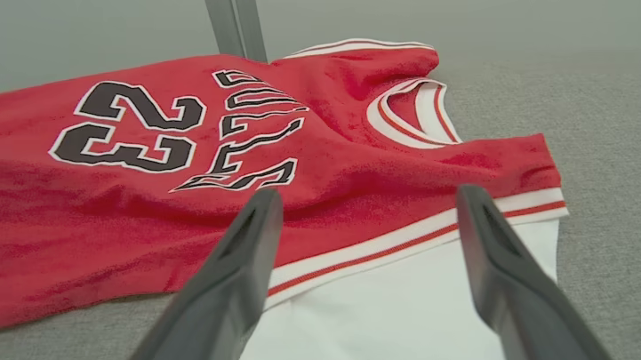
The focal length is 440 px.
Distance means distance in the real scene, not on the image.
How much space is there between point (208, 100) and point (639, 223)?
292mm

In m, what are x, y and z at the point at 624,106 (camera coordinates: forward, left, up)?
(0.321, -0.237, 0.057)

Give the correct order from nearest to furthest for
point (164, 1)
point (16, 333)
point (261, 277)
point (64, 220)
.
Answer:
point (261, 277) → point (16, 333) → point (64, 220) → point (164, 1)

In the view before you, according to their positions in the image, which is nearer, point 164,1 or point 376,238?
point 376,238

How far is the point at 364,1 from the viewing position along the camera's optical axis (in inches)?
26.15

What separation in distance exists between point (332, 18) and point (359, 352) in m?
0.597

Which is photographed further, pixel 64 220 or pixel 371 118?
pixel 371 118

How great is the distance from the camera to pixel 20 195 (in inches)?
9.75

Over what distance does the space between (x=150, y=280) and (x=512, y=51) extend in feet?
2.230

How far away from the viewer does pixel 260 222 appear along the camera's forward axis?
3.82 inches

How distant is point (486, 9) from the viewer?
66.3 cm

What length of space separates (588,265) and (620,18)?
2.115 ft

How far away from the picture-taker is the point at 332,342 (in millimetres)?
189

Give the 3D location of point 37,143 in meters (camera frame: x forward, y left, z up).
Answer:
(0.279, 0.173, 0.023)

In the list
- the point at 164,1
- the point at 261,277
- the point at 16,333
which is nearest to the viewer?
the point at 261,277

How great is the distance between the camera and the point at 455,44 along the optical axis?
69.9 cm

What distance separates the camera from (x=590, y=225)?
229 millimetres

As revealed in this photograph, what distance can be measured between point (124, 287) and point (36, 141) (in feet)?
0.416

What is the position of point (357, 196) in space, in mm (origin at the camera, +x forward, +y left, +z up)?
(240, -21, -9)

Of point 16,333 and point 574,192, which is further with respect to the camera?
point 574,192

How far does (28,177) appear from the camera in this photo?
24.9 centimetres

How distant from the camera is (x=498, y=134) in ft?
0.993

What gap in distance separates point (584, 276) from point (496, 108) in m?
0.165
